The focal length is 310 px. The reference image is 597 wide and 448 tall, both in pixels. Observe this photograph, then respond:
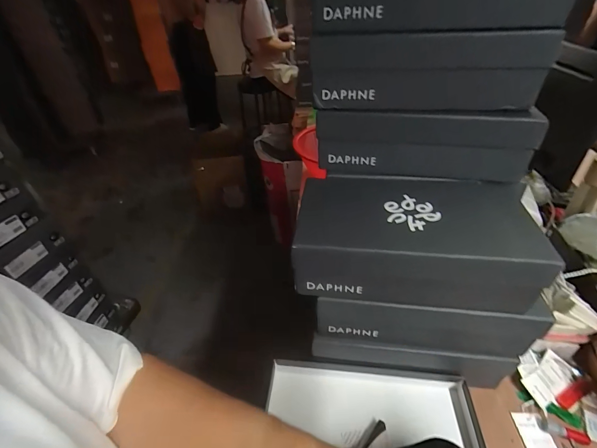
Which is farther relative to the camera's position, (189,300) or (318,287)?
(189,300)

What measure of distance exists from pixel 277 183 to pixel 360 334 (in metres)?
1.10

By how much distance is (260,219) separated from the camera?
177.2 cm

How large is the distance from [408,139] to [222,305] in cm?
159.9

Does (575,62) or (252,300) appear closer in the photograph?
(575,62)

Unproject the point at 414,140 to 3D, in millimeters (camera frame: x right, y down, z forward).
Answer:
(166, -120, 450)

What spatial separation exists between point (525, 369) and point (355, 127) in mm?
468

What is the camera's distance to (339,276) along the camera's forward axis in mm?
402

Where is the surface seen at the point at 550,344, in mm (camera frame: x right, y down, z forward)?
(425, 203, 529)

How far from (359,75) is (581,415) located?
1.931ft

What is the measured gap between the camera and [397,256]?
0.37 metres

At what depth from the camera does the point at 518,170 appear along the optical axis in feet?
1.48

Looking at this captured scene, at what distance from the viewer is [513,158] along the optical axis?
17.40 inches

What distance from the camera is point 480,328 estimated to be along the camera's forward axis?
0.42 metres

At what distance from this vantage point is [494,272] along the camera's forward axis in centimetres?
35.7

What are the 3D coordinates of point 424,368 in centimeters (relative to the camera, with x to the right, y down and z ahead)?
(19.6, 22.4, 48.8)

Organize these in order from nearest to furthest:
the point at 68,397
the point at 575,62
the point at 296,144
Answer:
the point at 68,397
the point at 575,62
the point at 296,144

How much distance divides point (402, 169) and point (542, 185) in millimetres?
553

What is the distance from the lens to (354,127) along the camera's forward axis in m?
0.46

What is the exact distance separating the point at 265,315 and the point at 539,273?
1557 mm

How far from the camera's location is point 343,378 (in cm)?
52.2

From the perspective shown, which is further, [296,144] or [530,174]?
[296,144]

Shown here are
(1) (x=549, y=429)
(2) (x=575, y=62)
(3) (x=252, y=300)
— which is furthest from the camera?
(3) (x=252, y=300)
